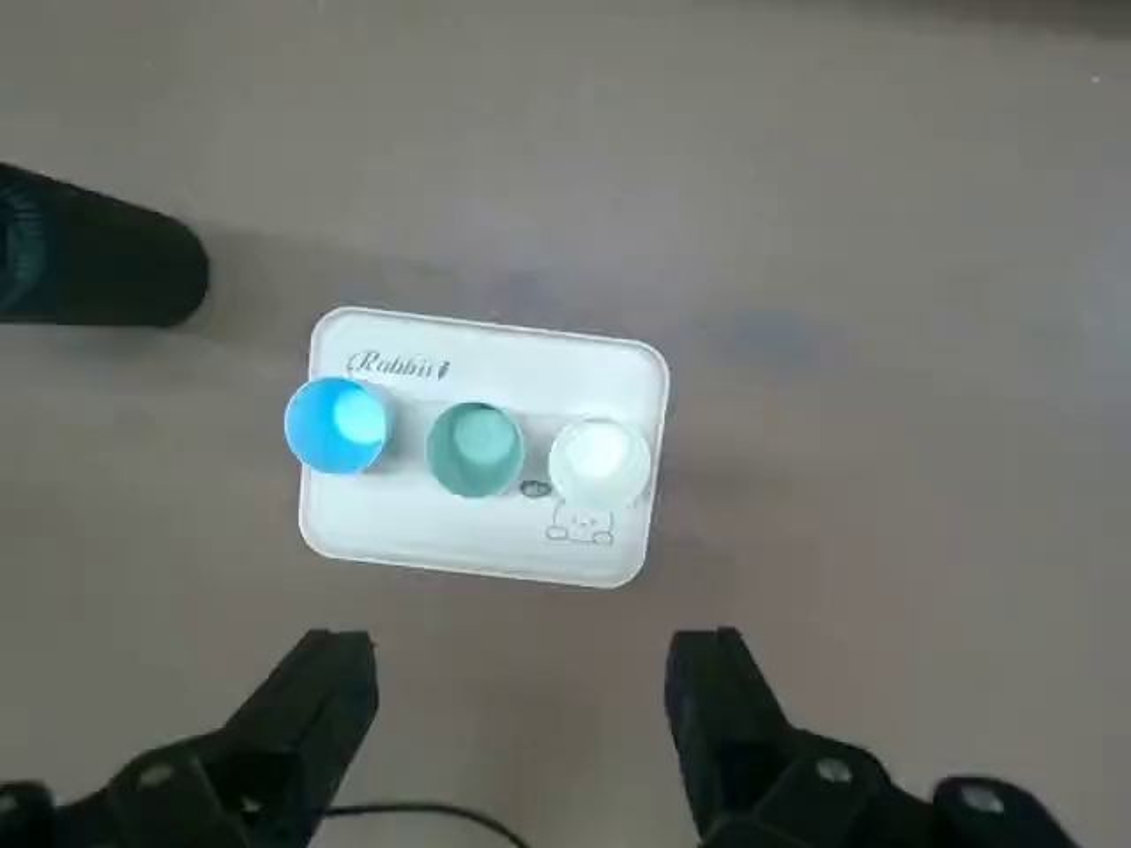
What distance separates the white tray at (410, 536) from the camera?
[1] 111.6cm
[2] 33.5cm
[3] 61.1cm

3

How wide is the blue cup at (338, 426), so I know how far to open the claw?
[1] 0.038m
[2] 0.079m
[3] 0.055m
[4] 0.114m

2

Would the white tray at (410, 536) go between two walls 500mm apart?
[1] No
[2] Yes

2

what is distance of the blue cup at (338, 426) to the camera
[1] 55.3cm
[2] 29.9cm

1

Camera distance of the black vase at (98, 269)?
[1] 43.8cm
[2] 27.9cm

1

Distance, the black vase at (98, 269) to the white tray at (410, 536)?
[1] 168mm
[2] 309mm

2

